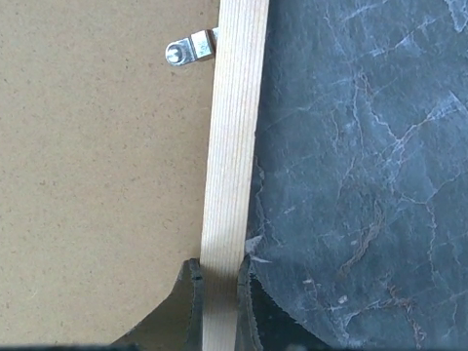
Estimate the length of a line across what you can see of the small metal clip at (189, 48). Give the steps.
Actual size ≈ 1.8 cm
Opposite edges: (166, 55), (216, 41)
Apparent size = √((216 − 166)² + (55 − 41)²) = 52 px
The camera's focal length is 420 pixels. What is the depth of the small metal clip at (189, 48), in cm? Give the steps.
Distance = focal length × actual size / apparent size = 420 × 1.8 / 52 = 14.5 cm
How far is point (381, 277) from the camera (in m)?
0.16
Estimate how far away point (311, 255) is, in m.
0.16
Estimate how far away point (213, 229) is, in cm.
14.3
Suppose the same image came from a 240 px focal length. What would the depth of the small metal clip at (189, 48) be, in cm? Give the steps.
Distance = focal length × actual size / apparent size = 240 × 1.8 / 52 = 8.3 cm
